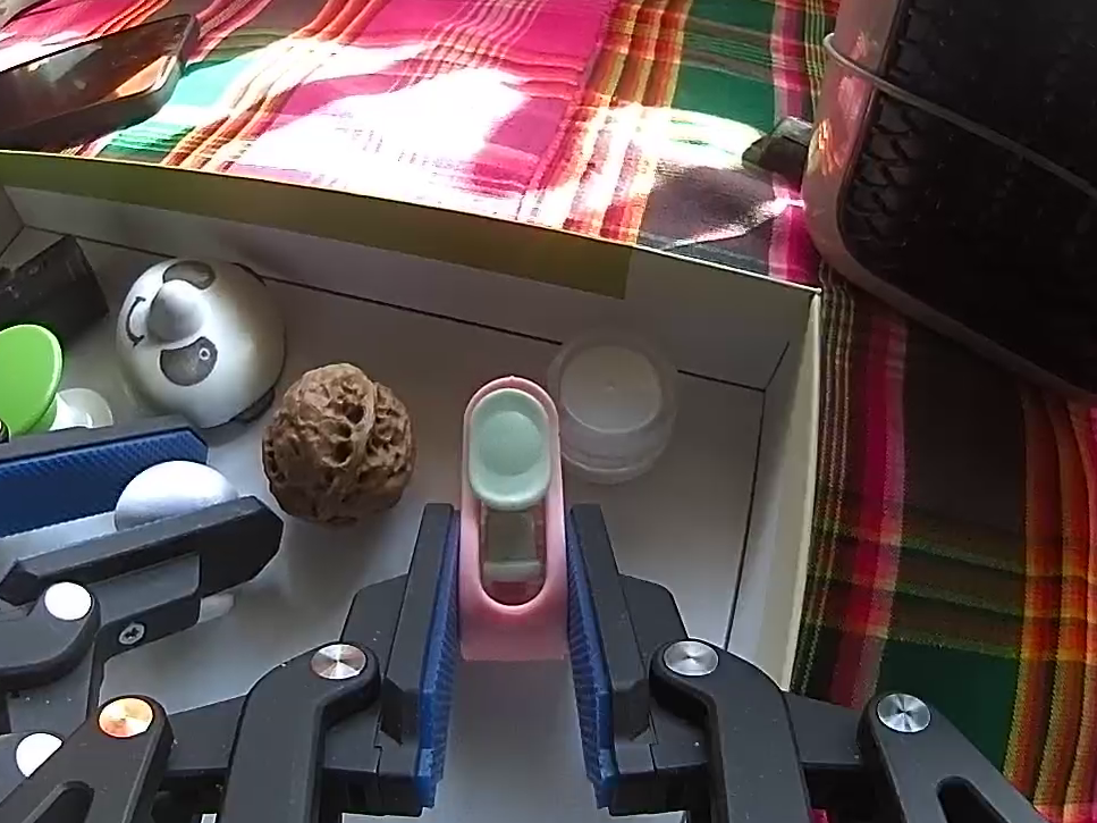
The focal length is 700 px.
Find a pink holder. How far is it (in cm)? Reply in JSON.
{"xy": [494, 631], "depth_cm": 10.4}
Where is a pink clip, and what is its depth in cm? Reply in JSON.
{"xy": [512, 564], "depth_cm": 10.9}
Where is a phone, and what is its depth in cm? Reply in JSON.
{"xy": [109, 83], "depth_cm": 23.2}
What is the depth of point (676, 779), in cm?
6.6
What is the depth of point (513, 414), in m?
0.122
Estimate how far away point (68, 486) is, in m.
0.114
